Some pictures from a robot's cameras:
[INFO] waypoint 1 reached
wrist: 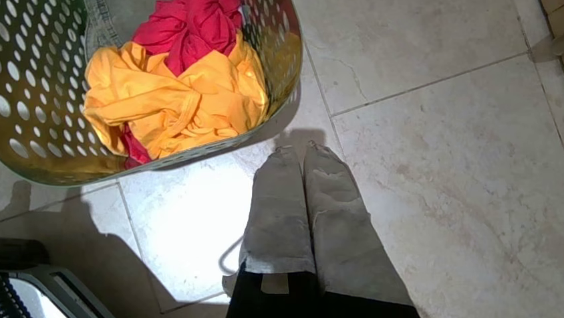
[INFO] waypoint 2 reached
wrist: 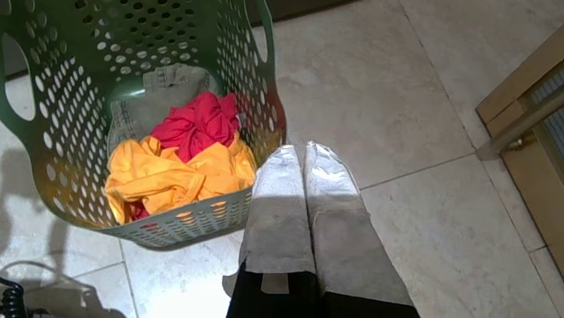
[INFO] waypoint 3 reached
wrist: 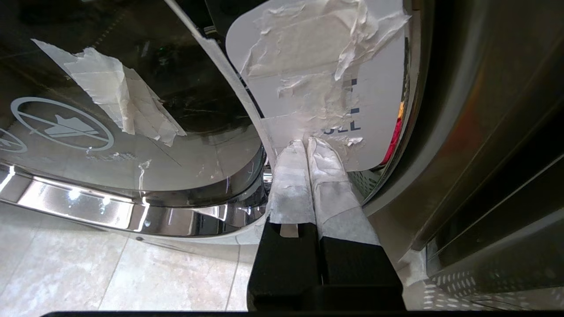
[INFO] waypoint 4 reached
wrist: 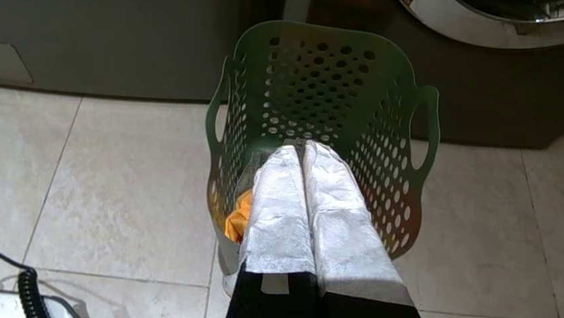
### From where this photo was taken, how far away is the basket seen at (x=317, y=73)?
The camera is 79.8 centimeters from the basket seen at (x=317, y=73).

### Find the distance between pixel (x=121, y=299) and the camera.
It's about 75.7 centimeters away.

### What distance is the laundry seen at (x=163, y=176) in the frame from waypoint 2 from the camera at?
Somewhere near 59.4 centimeters.

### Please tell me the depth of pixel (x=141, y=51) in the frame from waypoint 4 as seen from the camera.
The depth is 84.7 centimeters.

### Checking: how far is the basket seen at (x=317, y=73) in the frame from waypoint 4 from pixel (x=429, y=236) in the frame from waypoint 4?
Roughly 40.7 centimeters.

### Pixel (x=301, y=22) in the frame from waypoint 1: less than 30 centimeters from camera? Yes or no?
no

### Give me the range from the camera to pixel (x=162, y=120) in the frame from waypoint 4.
It's about 96.3 centimeters away.

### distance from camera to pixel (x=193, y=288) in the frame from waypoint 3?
Roughly 68.6 centimeters.

